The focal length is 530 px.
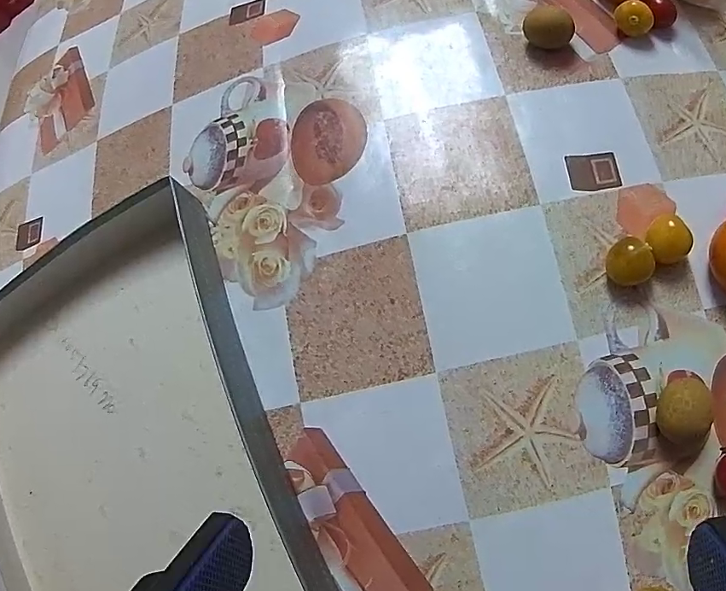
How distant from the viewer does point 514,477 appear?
20.8 centimetres

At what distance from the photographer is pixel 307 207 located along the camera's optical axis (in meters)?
0.26

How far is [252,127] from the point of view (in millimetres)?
286

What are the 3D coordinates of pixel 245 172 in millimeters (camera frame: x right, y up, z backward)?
(-65, 67, -279)

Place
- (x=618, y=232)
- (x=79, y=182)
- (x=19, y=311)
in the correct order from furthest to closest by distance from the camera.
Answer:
(x=79, y=182) → (x=19, y=311) → (x=618, y=232)

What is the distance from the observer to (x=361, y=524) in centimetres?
21.9

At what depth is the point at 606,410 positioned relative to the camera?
8.06 inches

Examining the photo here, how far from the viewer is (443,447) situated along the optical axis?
0.22m

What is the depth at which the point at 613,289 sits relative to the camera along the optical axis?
217 millimetres

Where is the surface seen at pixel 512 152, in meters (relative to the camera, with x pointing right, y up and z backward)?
(0.070, 0.071, -0.245)

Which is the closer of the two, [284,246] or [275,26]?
[284,246]

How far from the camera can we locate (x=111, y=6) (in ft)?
1.19

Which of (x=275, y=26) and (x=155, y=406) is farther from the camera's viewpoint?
(x=275, y=26)

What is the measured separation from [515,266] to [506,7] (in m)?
0.16

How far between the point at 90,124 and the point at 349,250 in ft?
0.75

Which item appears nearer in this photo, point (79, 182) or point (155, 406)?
point (155, 406)

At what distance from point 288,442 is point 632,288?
0.17 meters

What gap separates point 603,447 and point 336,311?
5.33 inches

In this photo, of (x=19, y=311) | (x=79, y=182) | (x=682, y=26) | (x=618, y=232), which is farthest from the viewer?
(x=79, y=182)

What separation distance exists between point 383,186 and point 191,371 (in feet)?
0.43

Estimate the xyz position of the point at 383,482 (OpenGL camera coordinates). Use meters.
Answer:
(0.007, -0.081, -0.221)

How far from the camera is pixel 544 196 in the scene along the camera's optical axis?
235 millimetres

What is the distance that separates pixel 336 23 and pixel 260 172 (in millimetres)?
107
